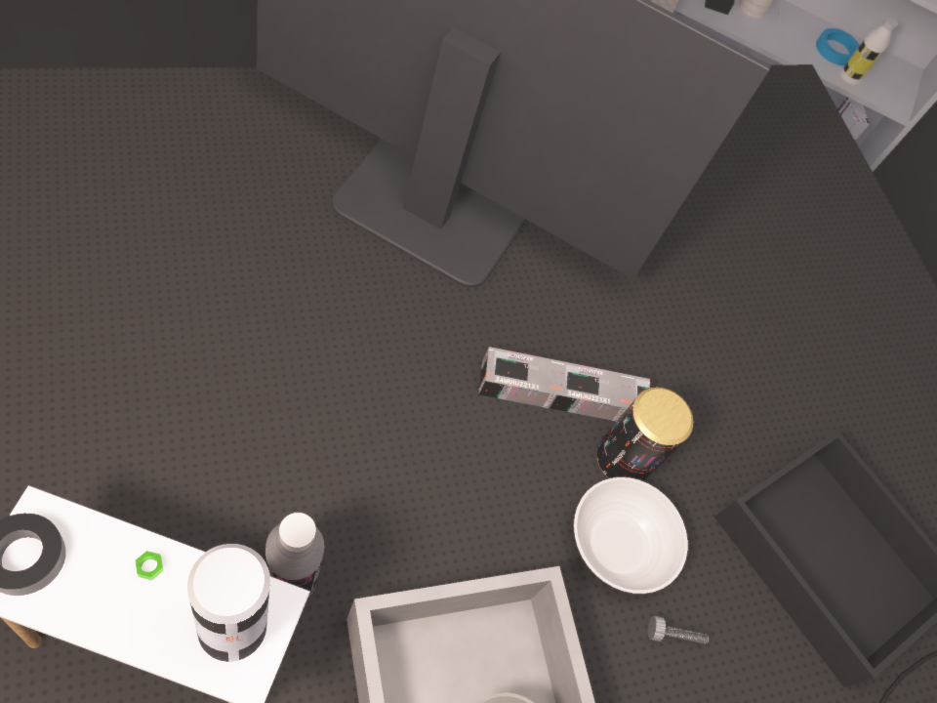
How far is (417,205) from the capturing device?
3.614 ft

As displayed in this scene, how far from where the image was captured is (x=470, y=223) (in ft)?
3.707

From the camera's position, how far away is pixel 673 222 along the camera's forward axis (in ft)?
4.000

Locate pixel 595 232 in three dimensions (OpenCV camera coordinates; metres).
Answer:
(0.148, -0.138, 1.028)

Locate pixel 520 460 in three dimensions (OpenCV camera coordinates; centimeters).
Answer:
(5.8, 12.2, 98.9)

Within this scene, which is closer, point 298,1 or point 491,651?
point 491,651

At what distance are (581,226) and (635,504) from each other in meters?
0.324

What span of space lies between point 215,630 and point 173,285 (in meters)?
0.519

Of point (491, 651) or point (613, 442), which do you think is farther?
point (613, 442)

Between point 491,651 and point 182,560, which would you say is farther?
point 491,651

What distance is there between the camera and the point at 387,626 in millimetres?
866

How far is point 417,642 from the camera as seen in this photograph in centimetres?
86.4

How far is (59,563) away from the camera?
678mm

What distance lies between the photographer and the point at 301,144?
1149mm

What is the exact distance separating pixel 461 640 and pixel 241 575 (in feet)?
1.152

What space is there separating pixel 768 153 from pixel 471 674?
891 millimetres

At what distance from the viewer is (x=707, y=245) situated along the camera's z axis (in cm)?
121.1
